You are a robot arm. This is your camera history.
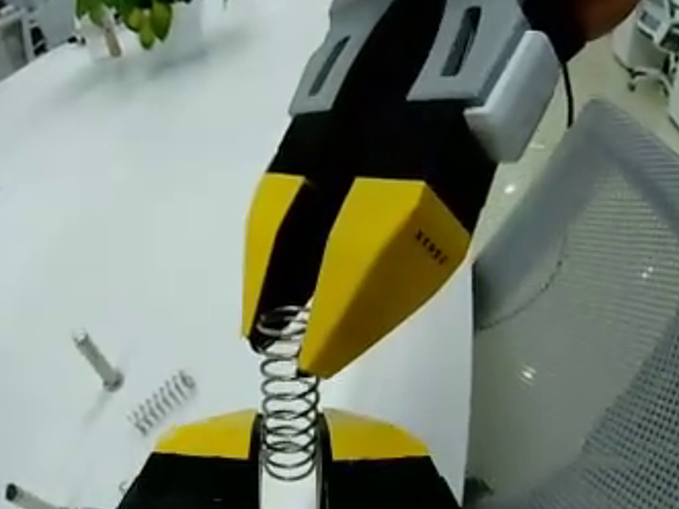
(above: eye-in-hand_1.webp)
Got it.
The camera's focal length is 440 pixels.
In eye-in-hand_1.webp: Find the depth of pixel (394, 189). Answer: 0.090 m
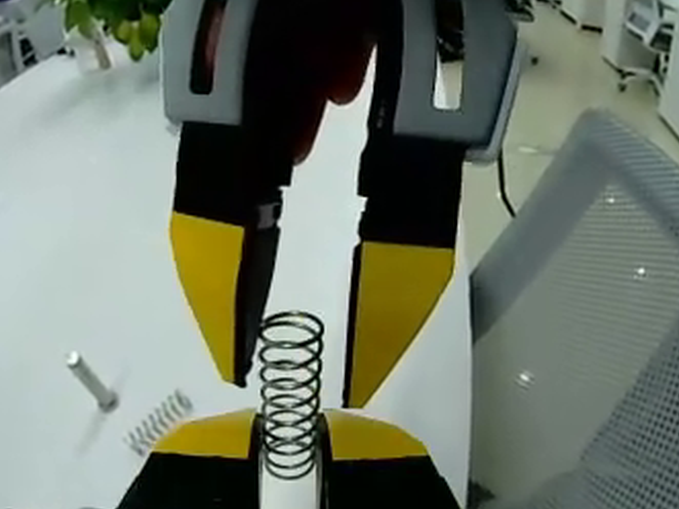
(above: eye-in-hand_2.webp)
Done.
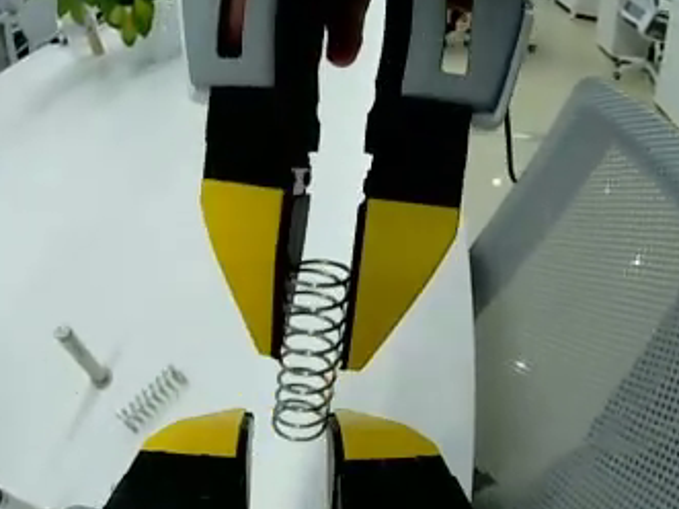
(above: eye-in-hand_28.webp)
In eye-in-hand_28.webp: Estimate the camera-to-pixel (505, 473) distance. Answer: 0.226 m
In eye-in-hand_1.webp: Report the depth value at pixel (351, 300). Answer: 0.089 m
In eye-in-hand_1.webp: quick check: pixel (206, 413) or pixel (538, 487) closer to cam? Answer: pixel (538, 487)
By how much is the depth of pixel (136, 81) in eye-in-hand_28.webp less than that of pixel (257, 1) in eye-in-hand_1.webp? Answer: 0.504 m
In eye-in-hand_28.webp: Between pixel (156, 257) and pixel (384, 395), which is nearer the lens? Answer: pixel (384, 395)
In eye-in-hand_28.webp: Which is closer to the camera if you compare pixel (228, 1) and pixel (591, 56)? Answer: pixel (228, 1)
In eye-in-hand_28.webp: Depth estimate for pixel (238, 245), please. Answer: 0.098 m
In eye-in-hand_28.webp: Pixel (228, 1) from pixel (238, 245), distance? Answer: 0.059 m
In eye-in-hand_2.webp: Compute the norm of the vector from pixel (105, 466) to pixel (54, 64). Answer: 1.239 m
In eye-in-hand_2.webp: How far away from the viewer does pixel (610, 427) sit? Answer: 0.201 m
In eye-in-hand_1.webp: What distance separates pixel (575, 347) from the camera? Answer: 0.241 m
